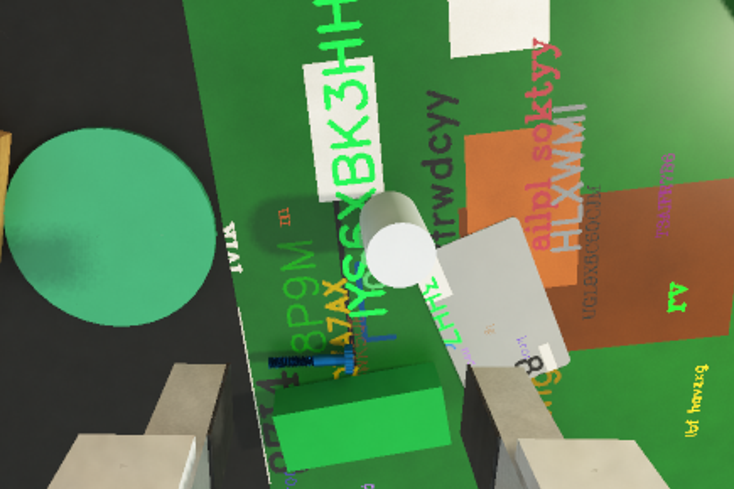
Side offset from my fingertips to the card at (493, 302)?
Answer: Right 3.0 inches.
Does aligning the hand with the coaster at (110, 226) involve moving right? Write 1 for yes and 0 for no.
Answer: 0
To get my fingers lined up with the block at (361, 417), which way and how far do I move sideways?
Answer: Right 0.5 inches.
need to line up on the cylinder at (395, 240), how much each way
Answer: Right 0.9 inches, up 0.5 inches.
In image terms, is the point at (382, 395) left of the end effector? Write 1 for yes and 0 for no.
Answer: 0
